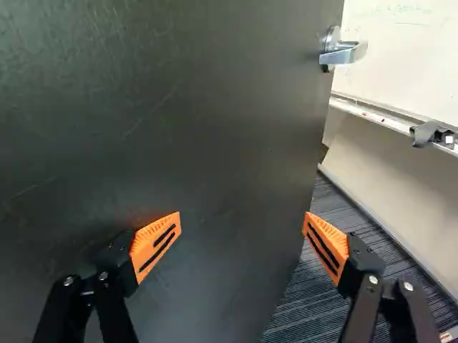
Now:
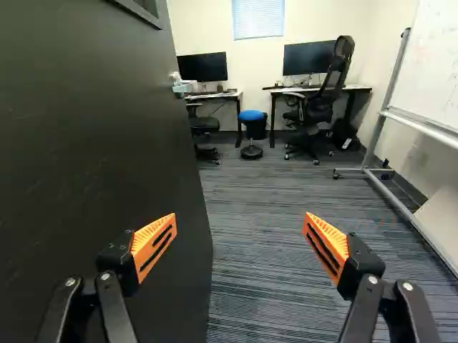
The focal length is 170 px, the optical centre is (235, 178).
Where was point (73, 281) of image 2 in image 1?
on the gripper
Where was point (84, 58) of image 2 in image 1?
out of view
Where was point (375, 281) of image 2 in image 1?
on the gripper
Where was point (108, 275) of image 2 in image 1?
on the gripper
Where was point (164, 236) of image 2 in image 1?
on the gripper
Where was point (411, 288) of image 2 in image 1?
on the gripper
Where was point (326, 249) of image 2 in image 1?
on the gripper
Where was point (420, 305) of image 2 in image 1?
on the gripper
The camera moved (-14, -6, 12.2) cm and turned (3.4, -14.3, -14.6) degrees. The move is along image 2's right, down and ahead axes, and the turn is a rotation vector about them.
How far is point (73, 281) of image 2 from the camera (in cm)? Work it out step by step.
Same point in image 1: it moves with the camera, so can't triangulate
Depth by eye ≈ 10.2 cm
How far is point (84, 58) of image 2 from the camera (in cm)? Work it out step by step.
Same point in image 1: out of view, so can't triangulate
Depth by eye ≈ 24.0 cm
